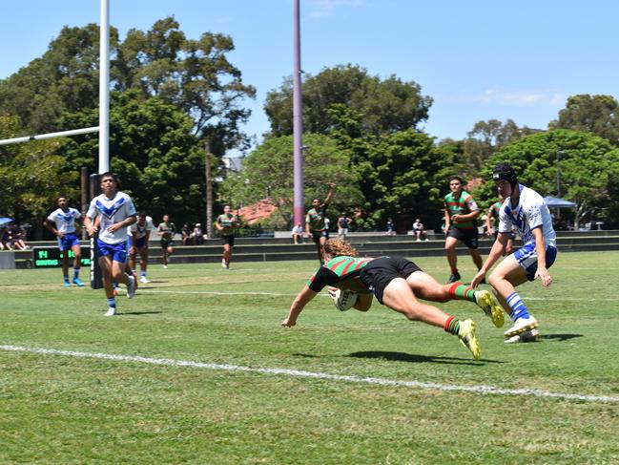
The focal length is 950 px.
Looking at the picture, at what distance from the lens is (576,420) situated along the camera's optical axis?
5230 millimetres

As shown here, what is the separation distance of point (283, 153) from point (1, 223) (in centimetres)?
1960

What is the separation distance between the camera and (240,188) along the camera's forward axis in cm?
6500

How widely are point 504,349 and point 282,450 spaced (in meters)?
3.94

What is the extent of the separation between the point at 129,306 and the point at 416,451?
9820 mm

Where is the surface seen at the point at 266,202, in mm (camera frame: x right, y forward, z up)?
(-3000, 66562, 2067)

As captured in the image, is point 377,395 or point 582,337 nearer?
point 377,395

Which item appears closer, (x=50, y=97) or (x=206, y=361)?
(x=206, y=361)

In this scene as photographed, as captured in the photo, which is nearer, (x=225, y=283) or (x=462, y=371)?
(x=462, y=371)

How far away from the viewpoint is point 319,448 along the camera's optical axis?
4750 millimetres

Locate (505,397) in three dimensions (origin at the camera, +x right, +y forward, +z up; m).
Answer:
(1.21, 5.90, -1.02)

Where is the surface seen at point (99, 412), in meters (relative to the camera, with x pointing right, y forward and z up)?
(-1.26, 5.71, -1.08)

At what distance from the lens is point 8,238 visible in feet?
163

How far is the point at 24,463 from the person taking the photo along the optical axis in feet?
14.9

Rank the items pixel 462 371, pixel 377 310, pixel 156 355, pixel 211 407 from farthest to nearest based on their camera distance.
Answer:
pixel 377 310 → pixel 156 355 → pixel 462 371 → pixel 211 407

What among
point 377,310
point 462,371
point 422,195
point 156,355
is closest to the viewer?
point 462,371

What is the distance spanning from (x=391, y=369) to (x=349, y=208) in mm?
64708

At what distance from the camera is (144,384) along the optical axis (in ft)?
21.9

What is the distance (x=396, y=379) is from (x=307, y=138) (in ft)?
205

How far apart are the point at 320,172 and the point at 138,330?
55.5m

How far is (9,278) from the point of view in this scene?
24.2 metres

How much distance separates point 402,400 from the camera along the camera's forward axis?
5.90m

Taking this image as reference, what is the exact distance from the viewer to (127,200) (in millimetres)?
13336
